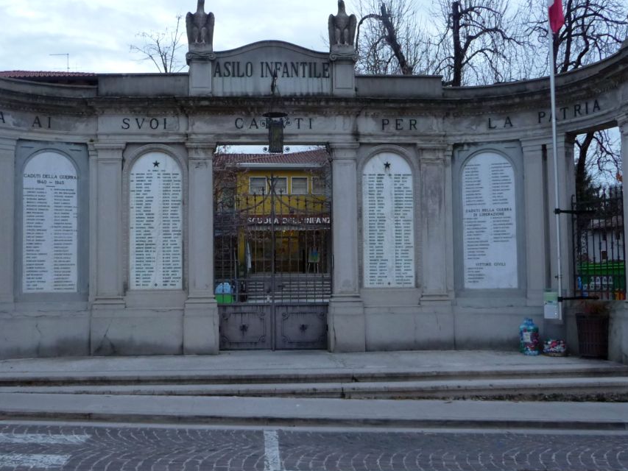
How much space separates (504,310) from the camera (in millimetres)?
13807

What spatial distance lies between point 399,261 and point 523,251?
230cm

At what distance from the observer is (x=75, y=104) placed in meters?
13.5

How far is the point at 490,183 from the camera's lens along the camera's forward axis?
559 inches

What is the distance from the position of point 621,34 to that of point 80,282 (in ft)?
54.5

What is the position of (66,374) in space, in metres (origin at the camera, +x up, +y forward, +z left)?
(-2.16, 11.19, 3.84)

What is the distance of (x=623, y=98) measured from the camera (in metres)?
12.1

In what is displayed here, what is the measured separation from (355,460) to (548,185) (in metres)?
7.91

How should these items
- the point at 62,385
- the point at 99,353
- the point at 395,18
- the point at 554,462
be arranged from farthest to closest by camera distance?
the point at 395,18
the point at 99,353
the point at 62,385
the point at 554,462

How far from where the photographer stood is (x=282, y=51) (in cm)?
1385

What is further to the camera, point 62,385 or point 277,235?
point 277,235

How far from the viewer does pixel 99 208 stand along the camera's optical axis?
534 inches

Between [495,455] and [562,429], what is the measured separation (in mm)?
1938

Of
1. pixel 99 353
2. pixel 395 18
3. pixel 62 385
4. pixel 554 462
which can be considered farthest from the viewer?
pixel 395 18

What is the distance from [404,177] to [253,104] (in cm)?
323

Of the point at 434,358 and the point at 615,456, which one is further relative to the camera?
the point at 434,358

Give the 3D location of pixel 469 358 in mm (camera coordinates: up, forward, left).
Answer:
(-2124, 12813, -2685)

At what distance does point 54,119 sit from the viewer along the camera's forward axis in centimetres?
1357

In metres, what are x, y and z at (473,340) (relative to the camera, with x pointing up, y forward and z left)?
(-1.97, 13.92, -2.99)

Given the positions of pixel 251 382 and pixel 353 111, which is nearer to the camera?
pixel 251 382

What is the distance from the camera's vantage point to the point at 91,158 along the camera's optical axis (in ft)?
44.9

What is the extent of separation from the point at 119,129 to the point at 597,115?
8.57 m

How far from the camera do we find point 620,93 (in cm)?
1218
